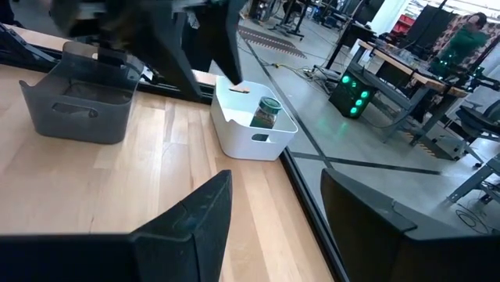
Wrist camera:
Moving the dark tray at column 78, row 106 horizontally to reach the green-lidded jar at column 269, row 110: right or left?
right
Would the fingertips move past the dark tray at column 78, row 106 with the gripper advancing 100 millimetres? (yes/no)
No.
